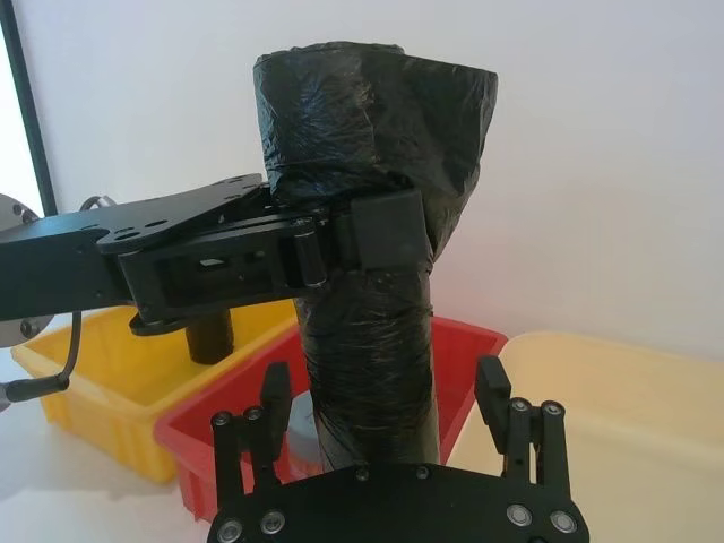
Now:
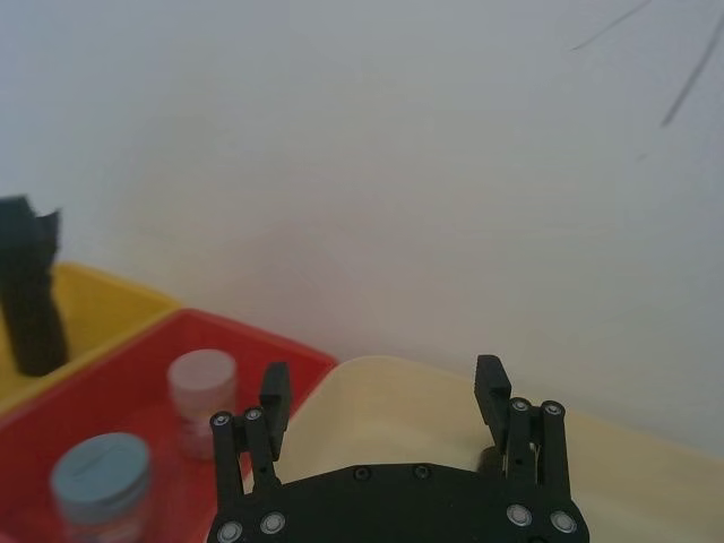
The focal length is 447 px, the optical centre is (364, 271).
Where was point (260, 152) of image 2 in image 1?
hidden
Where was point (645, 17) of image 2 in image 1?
out of view
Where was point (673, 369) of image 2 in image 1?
out of view
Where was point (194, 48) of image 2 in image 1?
hidden
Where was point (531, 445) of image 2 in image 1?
on the gripper
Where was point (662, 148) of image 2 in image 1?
out of view
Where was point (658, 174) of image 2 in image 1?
out of view
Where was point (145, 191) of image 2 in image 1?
hidden
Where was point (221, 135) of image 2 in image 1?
hidden
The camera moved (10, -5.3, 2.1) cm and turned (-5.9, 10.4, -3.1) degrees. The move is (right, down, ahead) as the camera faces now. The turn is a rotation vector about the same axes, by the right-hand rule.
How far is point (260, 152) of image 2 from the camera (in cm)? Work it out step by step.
In image 1: hidden, so can't triangulate
Depth by eye ~ 42.4 cm
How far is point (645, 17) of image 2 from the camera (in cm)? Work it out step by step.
In image 1: out of view, so can't triangulate
Depth by eye ~ 27.6 cm
